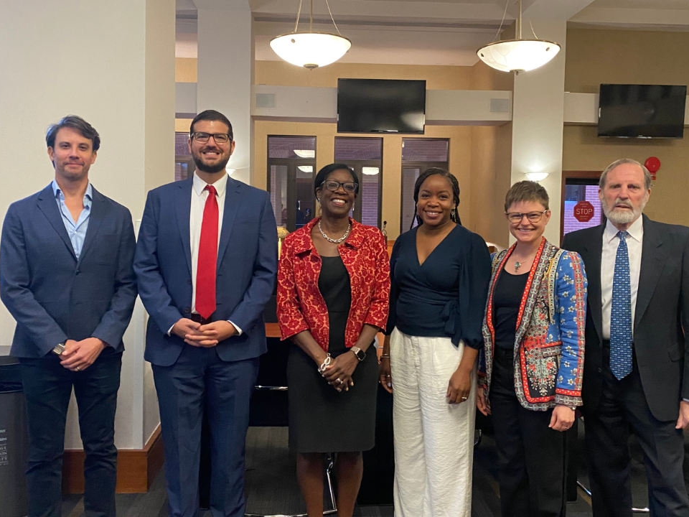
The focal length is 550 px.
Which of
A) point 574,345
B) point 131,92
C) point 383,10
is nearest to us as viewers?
point 574,345

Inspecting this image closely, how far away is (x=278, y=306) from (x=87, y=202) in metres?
0.95

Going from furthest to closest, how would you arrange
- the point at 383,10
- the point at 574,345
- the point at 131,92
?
1. the point at 383,10
2. the point at 131,92
3. the point at 574,345

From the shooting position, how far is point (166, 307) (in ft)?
7.07

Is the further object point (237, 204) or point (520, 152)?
point (520, 152)

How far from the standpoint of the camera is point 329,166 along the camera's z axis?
230cm

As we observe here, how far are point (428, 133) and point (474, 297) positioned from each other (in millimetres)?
10599

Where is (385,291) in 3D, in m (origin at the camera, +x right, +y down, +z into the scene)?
(0.17, 0.14, 2.31)

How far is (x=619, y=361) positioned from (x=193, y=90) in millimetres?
7930

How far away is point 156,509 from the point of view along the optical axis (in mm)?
2852

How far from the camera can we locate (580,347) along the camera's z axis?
2.00 meters

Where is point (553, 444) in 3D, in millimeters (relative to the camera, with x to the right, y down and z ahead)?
(808, 719, 2083)

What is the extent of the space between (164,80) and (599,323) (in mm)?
2759

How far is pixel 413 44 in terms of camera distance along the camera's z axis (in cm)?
1039

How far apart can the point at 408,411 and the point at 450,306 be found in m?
0.49

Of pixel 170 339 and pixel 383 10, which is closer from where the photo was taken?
pixel 170 339

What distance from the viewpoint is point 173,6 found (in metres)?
3.51

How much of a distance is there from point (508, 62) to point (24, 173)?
4573 millimetres

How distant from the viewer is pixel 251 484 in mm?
3179

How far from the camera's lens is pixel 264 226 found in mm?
2298

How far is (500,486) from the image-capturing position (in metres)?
2.21

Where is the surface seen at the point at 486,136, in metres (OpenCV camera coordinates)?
(2.74, -2.35, 10.46)
